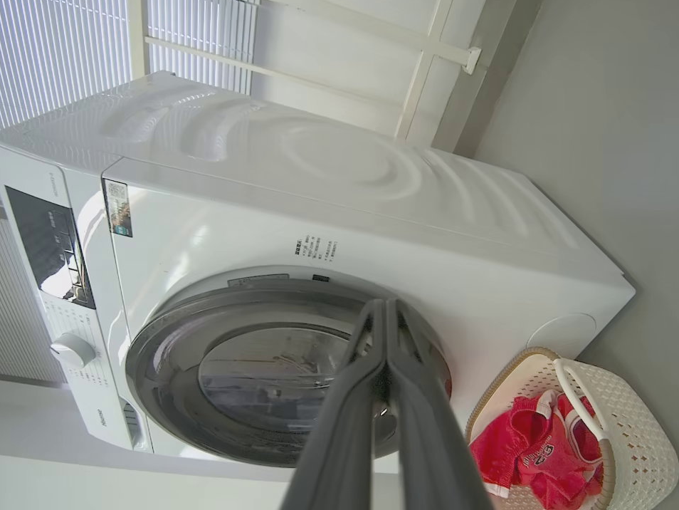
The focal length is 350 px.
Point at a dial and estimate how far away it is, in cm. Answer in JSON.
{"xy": [72, 350], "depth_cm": 50.9}
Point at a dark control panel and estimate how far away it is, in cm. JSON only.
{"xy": [52, 247], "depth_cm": 42.4}
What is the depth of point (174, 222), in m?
0.408
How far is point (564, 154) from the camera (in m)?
0.756
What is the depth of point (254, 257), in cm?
44.3
